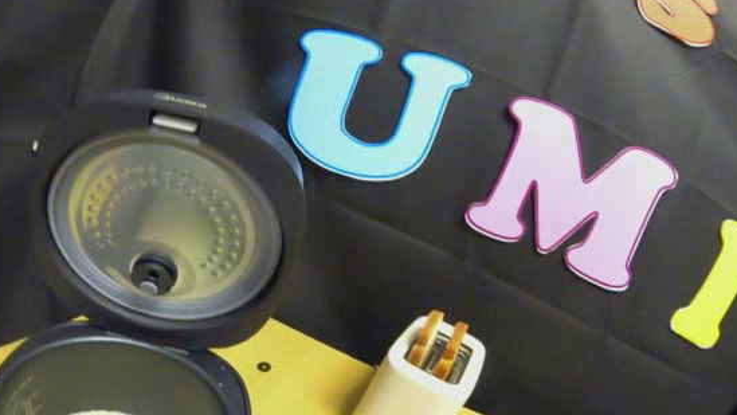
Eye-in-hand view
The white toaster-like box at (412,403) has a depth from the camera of 47.6 cm.
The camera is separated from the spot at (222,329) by 36.4 cm.
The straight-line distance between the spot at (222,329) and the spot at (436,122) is 59.2 cm.
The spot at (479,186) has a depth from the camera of 77.9 cm.
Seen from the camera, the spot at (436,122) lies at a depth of 79.3 cm.
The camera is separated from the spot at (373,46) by 81.5 cm.
